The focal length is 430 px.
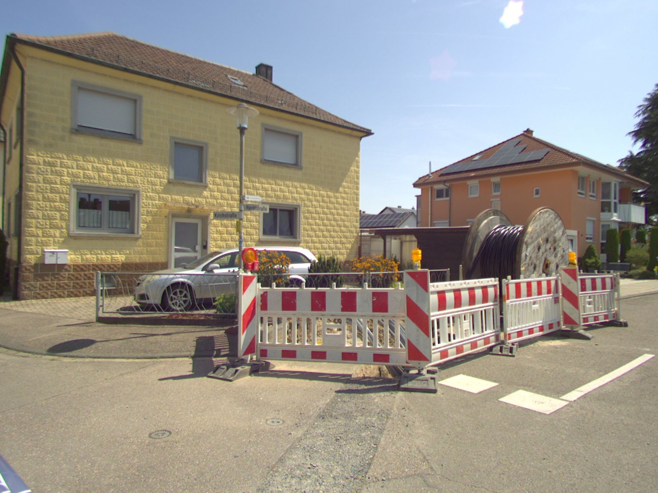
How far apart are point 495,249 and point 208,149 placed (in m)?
10.0

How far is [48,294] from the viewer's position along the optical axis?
11.8 m

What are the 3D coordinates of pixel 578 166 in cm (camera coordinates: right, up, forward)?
(1503, 471, 2594)

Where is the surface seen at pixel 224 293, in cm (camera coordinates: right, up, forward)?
(-249, -108, 1021)

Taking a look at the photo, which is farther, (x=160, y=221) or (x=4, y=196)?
(x=4, y=196)

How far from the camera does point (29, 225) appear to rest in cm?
1153

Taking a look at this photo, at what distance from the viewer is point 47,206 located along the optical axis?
1180 centimetres

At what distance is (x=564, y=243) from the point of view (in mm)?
9737

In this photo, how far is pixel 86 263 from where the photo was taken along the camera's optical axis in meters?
12.4

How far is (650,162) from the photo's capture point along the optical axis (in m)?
41.3

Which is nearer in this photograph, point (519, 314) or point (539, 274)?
point (519, 314)

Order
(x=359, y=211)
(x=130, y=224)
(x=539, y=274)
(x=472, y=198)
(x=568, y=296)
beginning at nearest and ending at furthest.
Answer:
1. (x=568, y=296)
2. (x=539, y=274)
3. (x=130, y=224)
4. (x=359, y=211)
5. (x=472, y=198)

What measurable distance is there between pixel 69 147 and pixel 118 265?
3.51 meters

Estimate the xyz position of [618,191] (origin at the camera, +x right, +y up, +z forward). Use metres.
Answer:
(20.39, 3.77, 30.32)

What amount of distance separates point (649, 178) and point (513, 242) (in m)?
39.8

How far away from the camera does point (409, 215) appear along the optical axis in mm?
58164

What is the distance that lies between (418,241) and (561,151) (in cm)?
1721

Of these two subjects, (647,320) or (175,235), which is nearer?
(647,320)

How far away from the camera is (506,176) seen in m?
29.5

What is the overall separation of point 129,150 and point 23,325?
6.44 metres

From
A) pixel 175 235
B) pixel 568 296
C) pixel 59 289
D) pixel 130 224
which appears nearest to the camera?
pixel 568 296

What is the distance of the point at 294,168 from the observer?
1698 cm

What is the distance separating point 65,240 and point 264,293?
9142 millimetres
